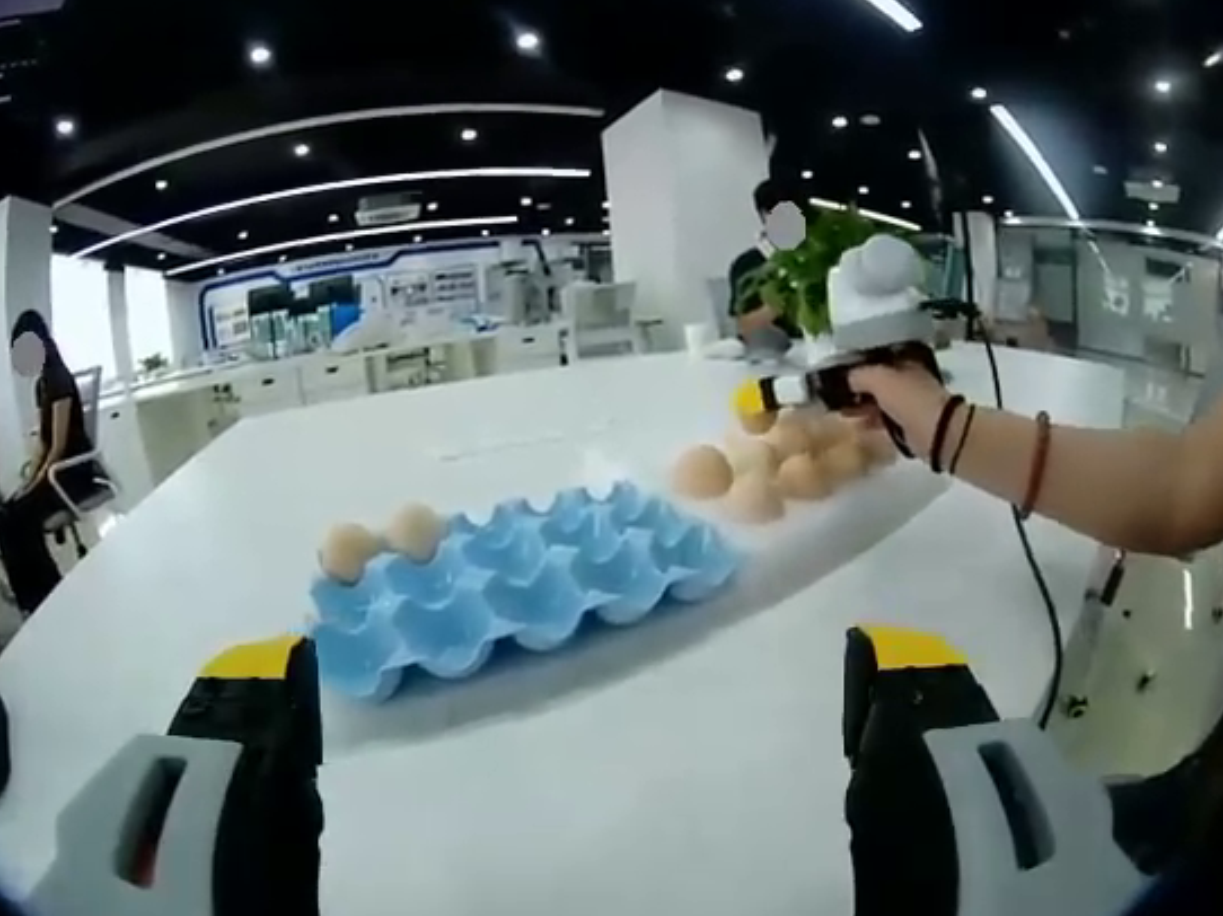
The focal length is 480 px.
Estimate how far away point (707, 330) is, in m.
1.30
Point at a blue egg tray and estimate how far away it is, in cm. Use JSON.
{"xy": [520, 578], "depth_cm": 25.3}
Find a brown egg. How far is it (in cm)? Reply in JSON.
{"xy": [700, 472], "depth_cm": 34.0}
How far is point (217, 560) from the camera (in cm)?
32.7
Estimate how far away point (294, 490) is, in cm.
49.3
